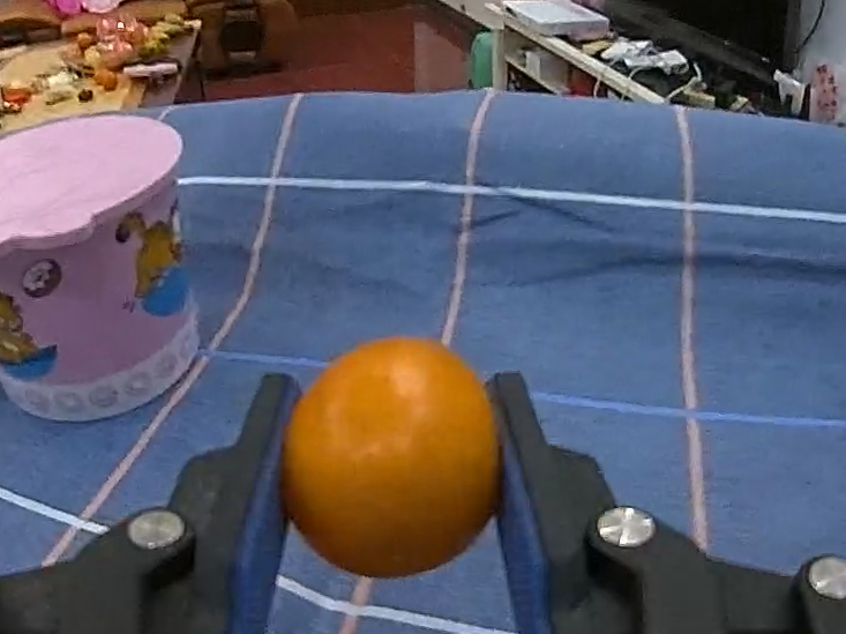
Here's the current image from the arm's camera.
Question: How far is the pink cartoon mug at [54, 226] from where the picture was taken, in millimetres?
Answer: That's 191 millimetres.

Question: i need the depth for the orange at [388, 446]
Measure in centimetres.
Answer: About 9.3 centimetres from the camera.

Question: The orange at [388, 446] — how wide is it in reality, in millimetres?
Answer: I'd put it at 31 millimetres.

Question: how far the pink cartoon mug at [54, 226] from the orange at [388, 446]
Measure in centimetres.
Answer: The distance is about 14.1 centimetres.

